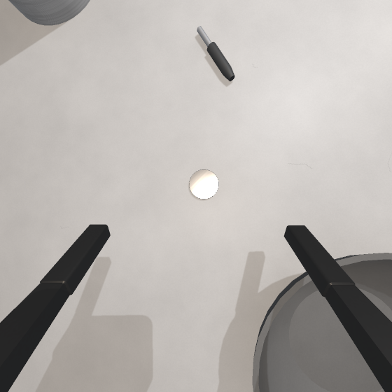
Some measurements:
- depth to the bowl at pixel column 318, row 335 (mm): 114
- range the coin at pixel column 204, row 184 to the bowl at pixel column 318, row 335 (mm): 123
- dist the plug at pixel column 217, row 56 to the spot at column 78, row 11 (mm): 126
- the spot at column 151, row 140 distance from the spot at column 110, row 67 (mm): 70
